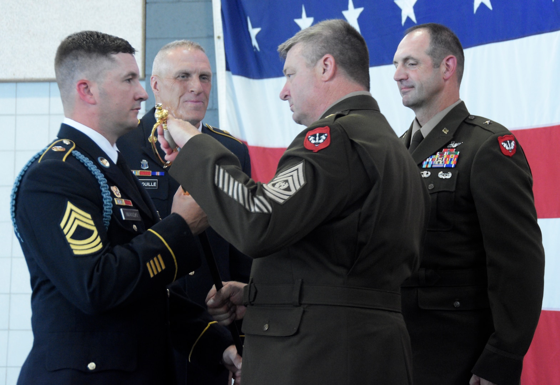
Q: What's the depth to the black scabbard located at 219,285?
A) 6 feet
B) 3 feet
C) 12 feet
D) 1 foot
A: A
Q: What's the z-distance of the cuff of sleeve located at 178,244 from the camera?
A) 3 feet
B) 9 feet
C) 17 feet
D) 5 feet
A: D
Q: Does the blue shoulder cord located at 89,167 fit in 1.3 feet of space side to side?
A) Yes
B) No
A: A
